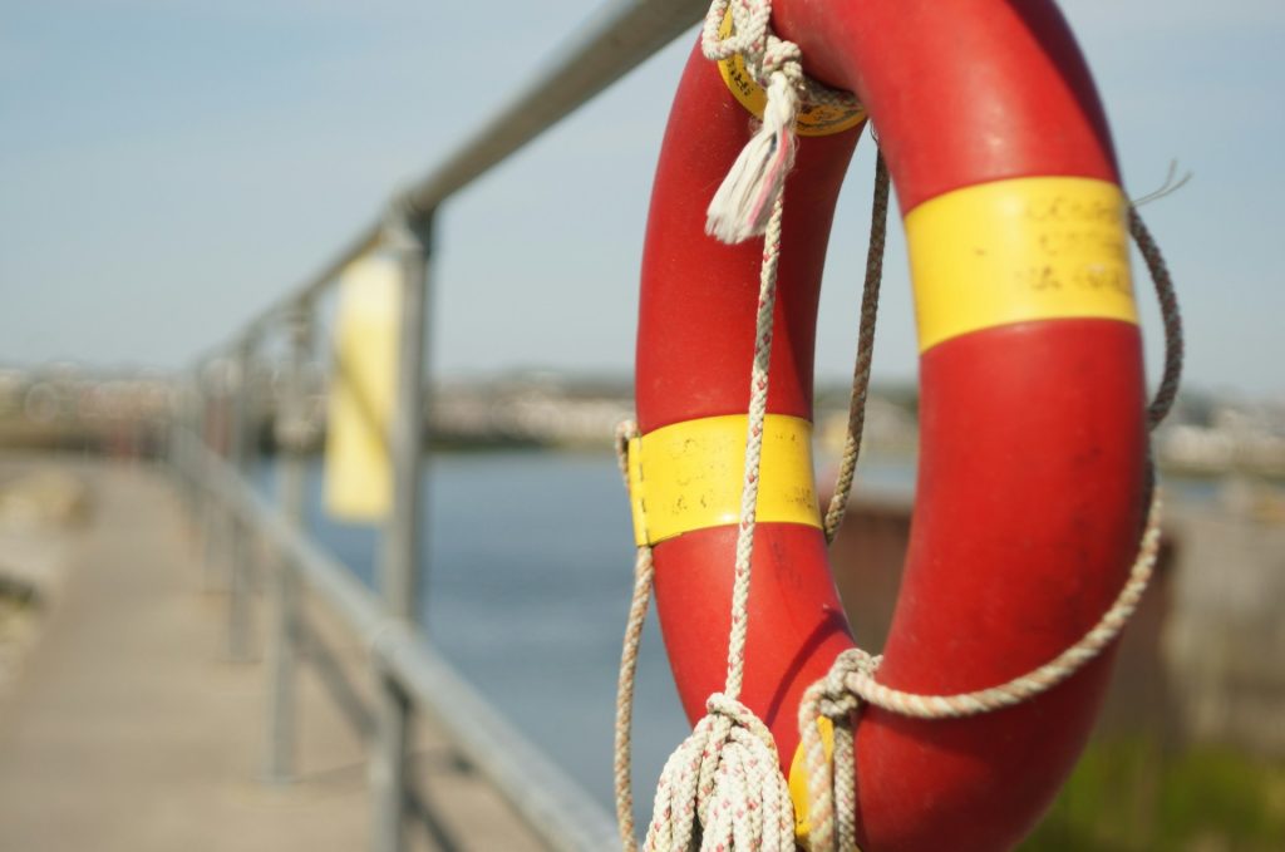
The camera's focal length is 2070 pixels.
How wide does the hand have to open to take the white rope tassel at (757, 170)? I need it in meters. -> About 0.028m, judging by the image.
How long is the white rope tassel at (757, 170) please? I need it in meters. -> It's about 0.088m long.
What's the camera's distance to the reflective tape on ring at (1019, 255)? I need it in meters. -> Depth: 0.993m.
